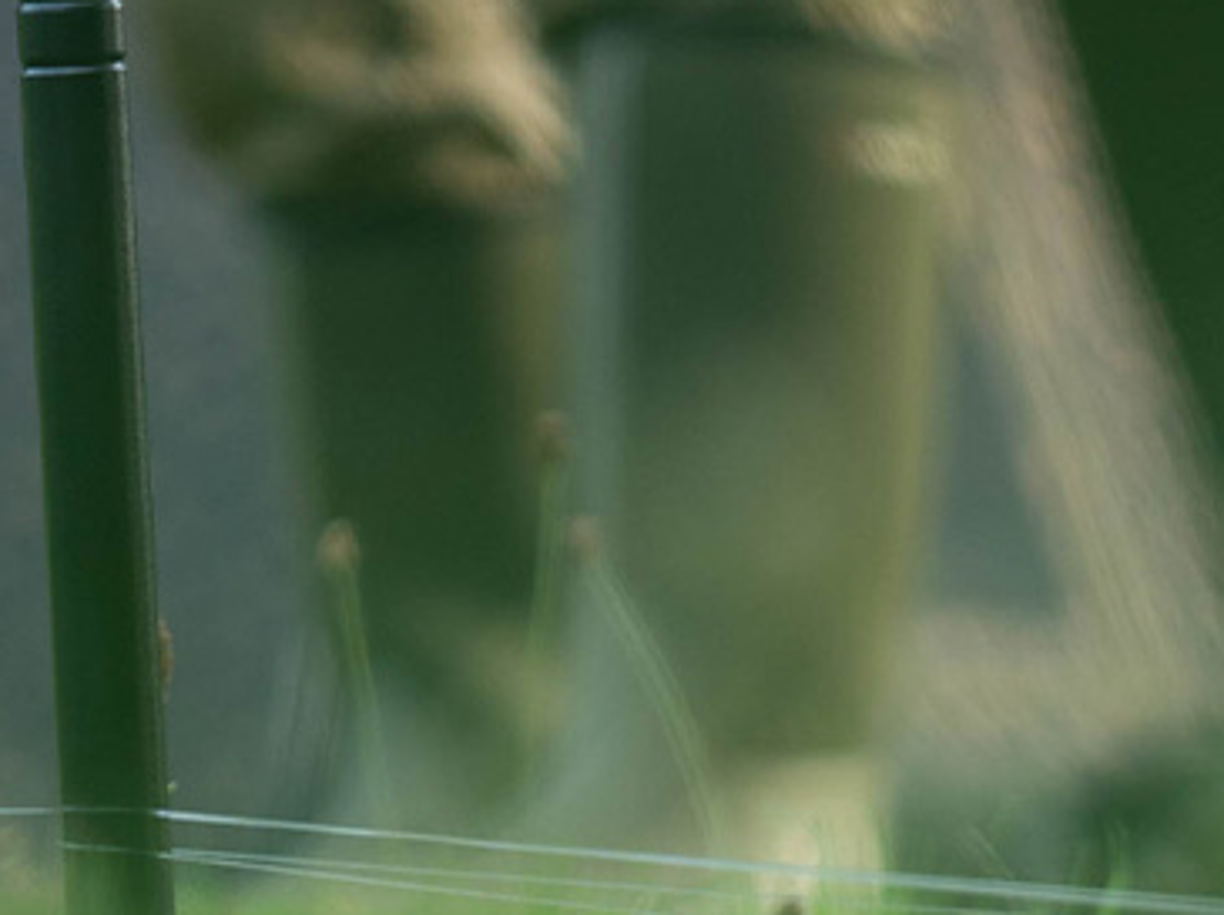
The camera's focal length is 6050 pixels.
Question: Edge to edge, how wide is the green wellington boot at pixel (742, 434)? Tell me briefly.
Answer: The green wellington boot at pixel (742, 434): about 0.15m.

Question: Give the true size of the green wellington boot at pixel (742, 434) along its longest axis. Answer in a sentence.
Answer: I'd guess 0.36m.

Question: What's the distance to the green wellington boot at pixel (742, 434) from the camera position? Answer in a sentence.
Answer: It's roughly 2.60m from the lens.

